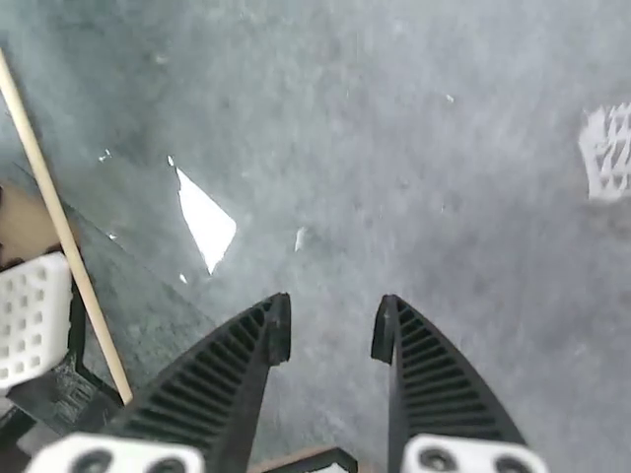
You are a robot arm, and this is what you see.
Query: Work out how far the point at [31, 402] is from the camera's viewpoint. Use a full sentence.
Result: Measured from the camera, the point at [31, 402] is 23.1 centimetres away.
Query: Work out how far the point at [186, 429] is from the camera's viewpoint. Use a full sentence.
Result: Measured from the camera, the point at [186, 429] is 8.2 centimetres away.
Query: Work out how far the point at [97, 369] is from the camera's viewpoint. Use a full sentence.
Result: Measured from the camera, the point at [97, 369] is 23.0 centimetres away.
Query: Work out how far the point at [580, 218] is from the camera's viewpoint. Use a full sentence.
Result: Measured from the camera, the point at [580, 218] is 21.2 centimetres away.
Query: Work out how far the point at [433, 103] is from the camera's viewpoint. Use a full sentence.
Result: Measured from the camera, the point at [433, 103] is 20.7 centimetres away.
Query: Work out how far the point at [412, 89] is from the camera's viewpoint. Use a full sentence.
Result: Measured from the camera, the point at [412, 89] is 20.6 centimetres away.
